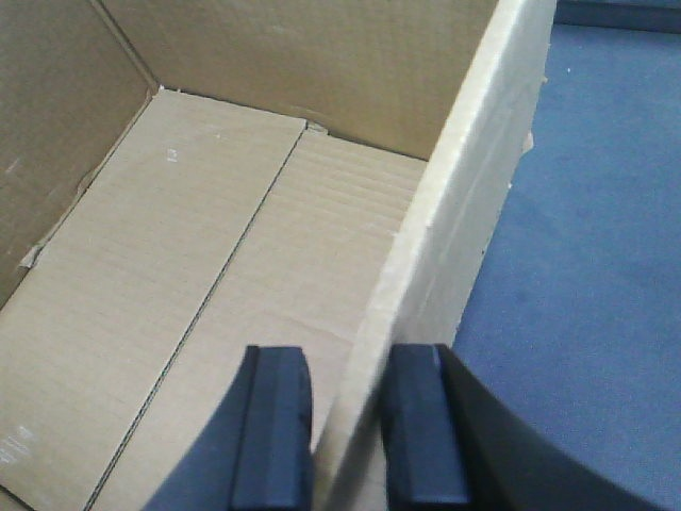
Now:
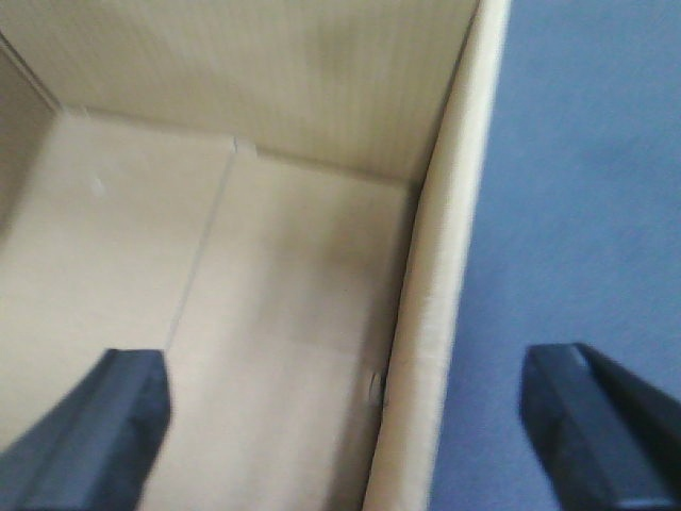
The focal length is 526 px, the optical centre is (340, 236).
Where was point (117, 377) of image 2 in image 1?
on the gripper
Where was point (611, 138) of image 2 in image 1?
[643, 270]
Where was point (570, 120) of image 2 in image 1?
[611, 258]
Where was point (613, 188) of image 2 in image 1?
[647, 304]
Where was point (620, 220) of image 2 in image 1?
[653, 326]
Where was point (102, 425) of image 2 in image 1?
on the gripper
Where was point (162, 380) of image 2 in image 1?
on the gripper
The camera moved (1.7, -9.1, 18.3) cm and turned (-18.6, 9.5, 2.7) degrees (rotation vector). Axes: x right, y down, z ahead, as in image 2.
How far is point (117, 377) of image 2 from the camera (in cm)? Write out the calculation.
Same point in image 1: it moves with the camera, so can't triangulate
Depth ≈ 9.7 cm
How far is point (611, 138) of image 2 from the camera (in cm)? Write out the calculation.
Same point in image 1: (643, 270)
Lens distortion: small
Without the rotation = (643, 270) rotated by (18.6, -9.5, -2.7) degrees = (541, 88)
Shift in x = 541 - 611 = -70 px
Pixels from centre = 541 - 340 = 201 px
Depth = (focal length × move right - pixels from centre × move ahead) / shift = (526 × 1.7 - 201 × 18.3) / (-70) = (894.2 - 3678.3) / (-70) = -2784.1 / (-70) = 39.8 cm
